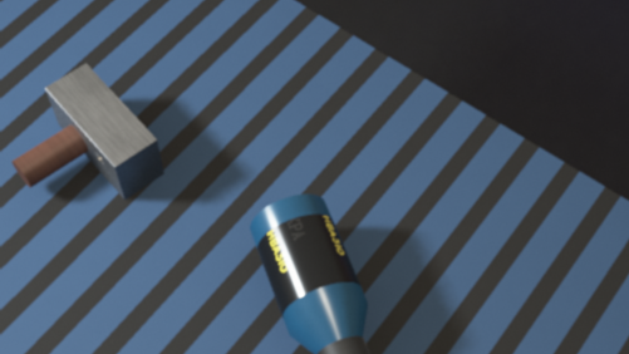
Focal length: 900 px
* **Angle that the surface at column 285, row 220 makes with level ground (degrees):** 15°
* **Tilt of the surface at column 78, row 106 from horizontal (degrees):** 0°
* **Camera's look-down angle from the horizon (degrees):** 58°
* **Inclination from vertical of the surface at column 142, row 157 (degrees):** 1°
